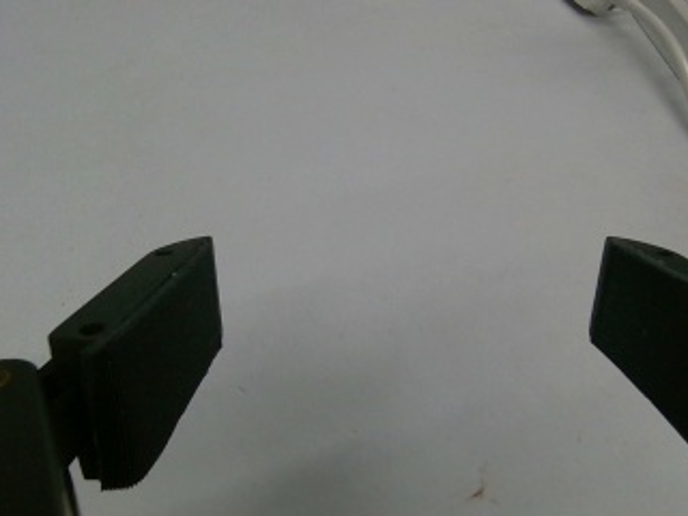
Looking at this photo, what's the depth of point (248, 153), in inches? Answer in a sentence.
It's 8.1 inches away.
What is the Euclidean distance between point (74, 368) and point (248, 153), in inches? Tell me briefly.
Straight line: 5.9 inches.
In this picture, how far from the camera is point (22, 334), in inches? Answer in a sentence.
It's about 5.9 inches away.
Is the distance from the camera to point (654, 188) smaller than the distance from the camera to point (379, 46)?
yes
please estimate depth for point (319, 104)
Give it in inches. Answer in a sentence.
I'd estimate 9.0 inches.
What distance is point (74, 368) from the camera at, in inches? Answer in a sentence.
I'd say 2.7 inches.
